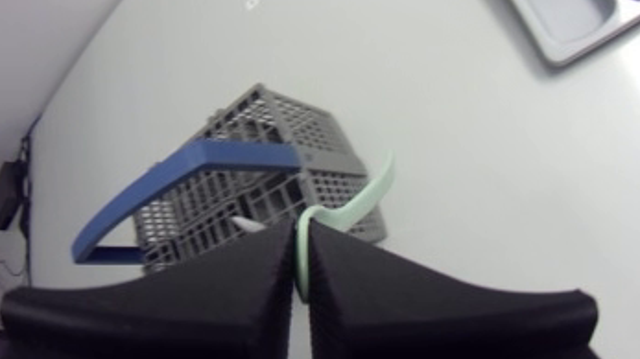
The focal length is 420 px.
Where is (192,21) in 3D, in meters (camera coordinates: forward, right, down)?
(0.572, -0.190, -0.233)

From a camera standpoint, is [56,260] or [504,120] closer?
[504,120]

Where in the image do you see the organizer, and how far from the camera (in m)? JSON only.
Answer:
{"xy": [561, 2], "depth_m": 0.308}

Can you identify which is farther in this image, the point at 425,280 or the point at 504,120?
the point at 504,120

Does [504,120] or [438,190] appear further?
[438,190]

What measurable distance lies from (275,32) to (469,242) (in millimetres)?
326

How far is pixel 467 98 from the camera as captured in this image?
359 millimetres

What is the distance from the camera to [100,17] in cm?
72.5

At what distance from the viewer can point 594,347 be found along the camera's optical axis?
286mm

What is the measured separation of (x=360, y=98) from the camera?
41.9 centimetres

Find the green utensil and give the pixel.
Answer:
[342, 214]

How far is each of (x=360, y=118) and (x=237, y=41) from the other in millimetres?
215

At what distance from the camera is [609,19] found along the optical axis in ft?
0.918

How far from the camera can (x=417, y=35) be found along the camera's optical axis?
386 millimetres

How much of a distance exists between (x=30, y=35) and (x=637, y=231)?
0.996 m

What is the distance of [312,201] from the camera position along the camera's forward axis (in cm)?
30.1

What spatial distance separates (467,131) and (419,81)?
0.068m

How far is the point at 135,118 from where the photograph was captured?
0.635 meters

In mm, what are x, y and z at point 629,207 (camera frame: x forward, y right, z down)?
(279, 256, 33)
